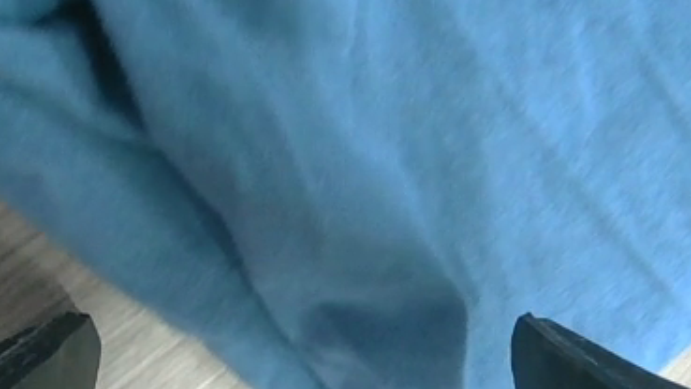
<question>Measured only along the gripper's pointing direction, how far away from the fingertips is the cloth seen at column 87, row 17, in m?</question>
<answer>0.013 m.</answer>
<question>Before grasping the cloth seen at column 87, row 17, does the gripper need to go left? Answer yes or no.</question>
<answer>Yes.</answer>
